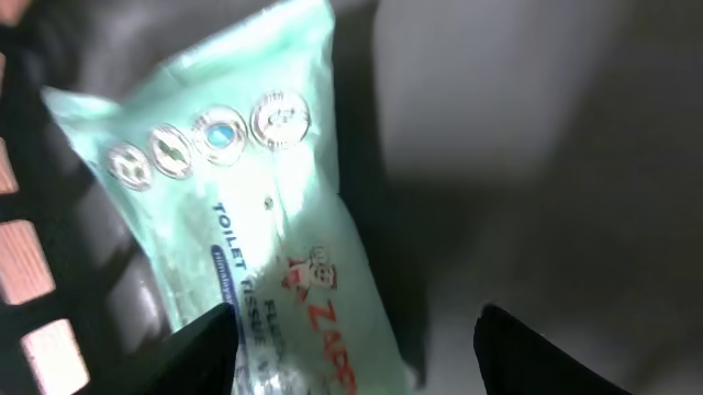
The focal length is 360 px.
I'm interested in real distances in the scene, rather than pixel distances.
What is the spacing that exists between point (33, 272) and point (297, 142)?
0.331ft

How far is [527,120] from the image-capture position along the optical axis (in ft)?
0.34

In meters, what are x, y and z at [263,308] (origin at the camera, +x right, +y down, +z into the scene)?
(-0.024, 0.029, 0.092)

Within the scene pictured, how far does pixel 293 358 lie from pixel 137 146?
6.7 centimetres

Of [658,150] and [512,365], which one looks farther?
[658,150]

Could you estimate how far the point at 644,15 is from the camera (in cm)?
9.4

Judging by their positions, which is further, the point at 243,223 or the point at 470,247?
the point at 470,247

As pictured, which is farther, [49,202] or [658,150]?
[49,202]

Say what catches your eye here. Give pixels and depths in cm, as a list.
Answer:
- pale green toilet tissue pack (236, 187): 9.0 cm

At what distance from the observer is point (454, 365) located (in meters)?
0.12

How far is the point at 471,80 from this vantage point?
0.10 meters

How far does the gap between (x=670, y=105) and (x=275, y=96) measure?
106 mm

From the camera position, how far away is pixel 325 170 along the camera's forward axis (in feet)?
0.30

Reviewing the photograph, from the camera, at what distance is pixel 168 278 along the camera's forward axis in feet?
0.33

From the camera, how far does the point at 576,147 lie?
103 millimetres

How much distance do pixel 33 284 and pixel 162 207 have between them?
6.0 cm

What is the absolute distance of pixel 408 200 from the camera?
4.49 inches

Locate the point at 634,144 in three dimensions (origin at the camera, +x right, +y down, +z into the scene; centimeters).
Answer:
(7.9, -1.5, 9.9)
